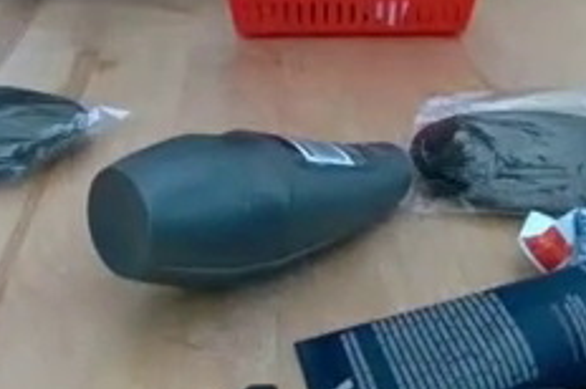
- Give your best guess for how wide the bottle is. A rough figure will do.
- ~4 cm
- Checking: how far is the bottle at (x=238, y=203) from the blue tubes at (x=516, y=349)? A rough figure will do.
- ~9 cm
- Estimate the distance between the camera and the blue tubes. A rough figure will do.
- ~20 cm
